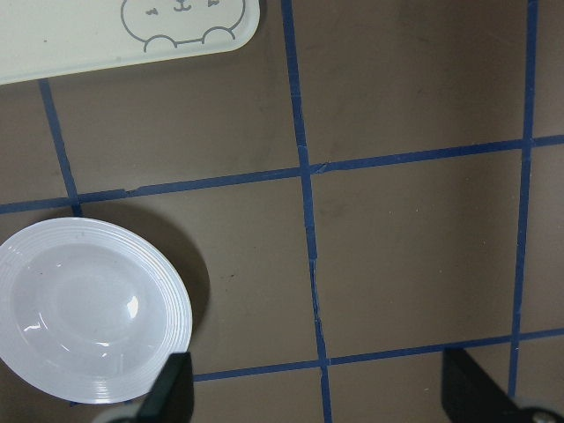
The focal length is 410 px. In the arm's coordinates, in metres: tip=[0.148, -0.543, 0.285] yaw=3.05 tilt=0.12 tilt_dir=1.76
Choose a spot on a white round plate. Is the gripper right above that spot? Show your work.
White round plate: pixel (97, 312)
Where the gripper would land: (286, 206)
Error right in the picture ≈ -0.216 m
Error up in the picture ≈ -0.116 m
Picture right, in the arm's axes = (cos(yaw), sin(yaw)) = (cos(3.05), sin(3.05)) = (-0.996, 0.091)
Picture up, in the arm's axes = (-sin(yaw), cos(yaw)) = (-0.091, -0.996)
Move = error right × picture right + error up × picture up = -0.216 × (-0.996, 0.091) + (-0.116) × (-0.091, -0.996) = (0.226, 0.096) m
Goal = tip + move = (0.148, -0.543) + (0.226, 0.096) = (0.374, -0.447) m
Length of the move = √(0.226² + 0.096²) = 0.246 m
Lined up (within 0.02 m)? 0.246 ≥ 0.02, so no
